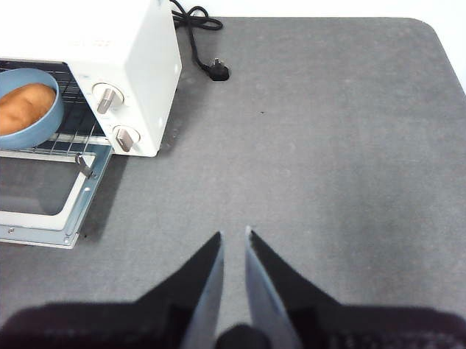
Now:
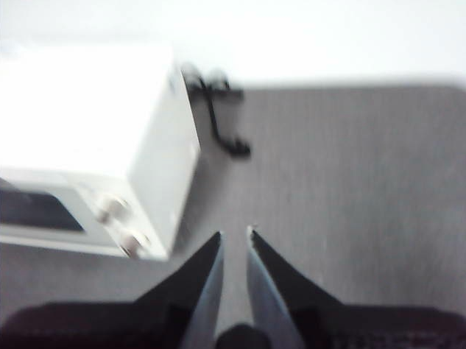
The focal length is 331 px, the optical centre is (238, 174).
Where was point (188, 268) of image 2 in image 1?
on the gripper
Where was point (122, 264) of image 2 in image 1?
[116, 166]
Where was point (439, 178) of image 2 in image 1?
[391, 95]
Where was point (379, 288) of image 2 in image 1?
[335, 179]
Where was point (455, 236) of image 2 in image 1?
[400, 140]
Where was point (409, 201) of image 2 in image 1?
[365, 113]
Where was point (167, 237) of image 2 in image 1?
[156, 138]
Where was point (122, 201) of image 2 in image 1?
[120, 94]
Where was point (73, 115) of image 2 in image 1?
[69, 18]
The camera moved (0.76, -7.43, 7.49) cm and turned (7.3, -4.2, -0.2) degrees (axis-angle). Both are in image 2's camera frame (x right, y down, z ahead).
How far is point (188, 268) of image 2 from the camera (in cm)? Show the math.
Match in image 1: it moves with the camera, so can't triangulate
Estimated depth ≈ 9.7 cm
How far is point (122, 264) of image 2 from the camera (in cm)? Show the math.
Match in image 1: (116, 166)
Lens distortion: small
With the camera's turn undone = (116, 166) rotated by (-7.3, 4.2, 0.2) degrees = (142, 208)
Shift in y = 208 - 264 = -56 px
Pixels from centre = 208 - 174 = 34 px
Depth = (focal length · move down - pixels from centre · move ahead) / shift = (331 · (-7.43) - 34 · 7.49) / (-56) = (-2459.33 - 254.66) / (-56) = -2713.99 / (-56) = 48.5 cm
